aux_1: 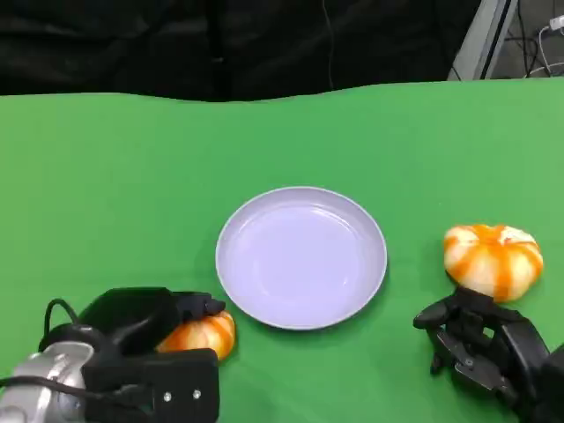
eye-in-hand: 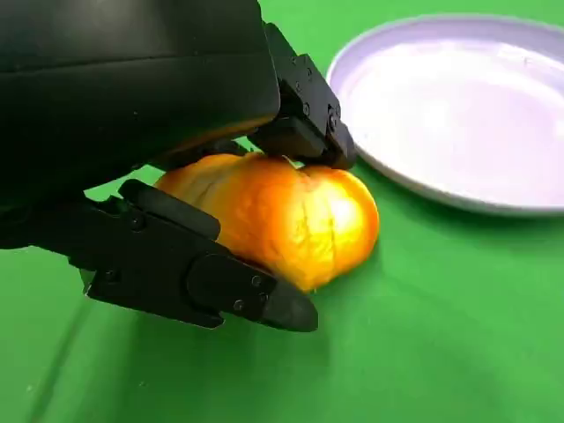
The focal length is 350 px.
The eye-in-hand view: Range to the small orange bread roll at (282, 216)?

4.8 in

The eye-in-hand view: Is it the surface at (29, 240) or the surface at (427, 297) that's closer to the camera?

the surface at (29, 240)

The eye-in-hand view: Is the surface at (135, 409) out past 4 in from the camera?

yes

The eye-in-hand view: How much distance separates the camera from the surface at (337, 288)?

6.4 in

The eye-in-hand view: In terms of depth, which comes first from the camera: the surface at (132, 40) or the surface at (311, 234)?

the surface at (132, 40)

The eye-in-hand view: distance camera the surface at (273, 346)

5.9 in

